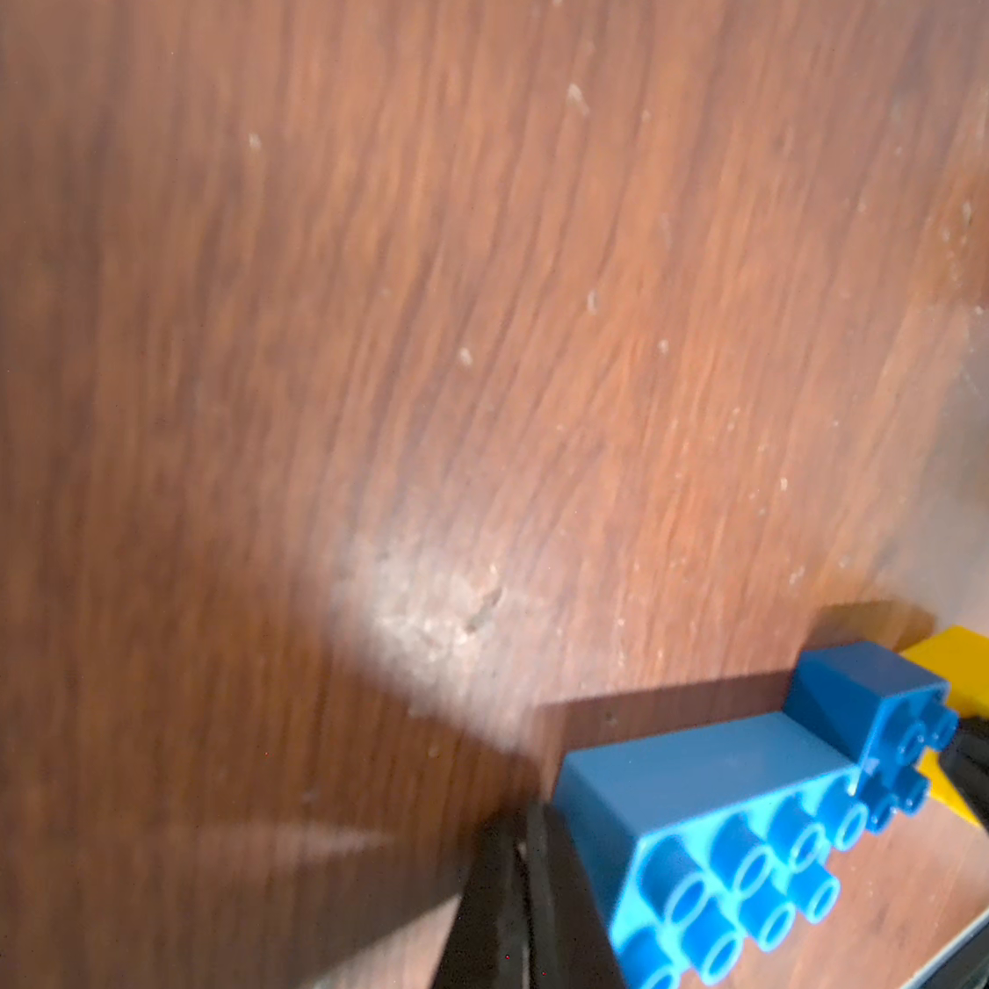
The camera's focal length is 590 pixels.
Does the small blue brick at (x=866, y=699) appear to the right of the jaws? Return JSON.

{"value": true}

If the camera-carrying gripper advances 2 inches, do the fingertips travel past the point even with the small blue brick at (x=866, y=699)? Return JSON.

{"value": true}

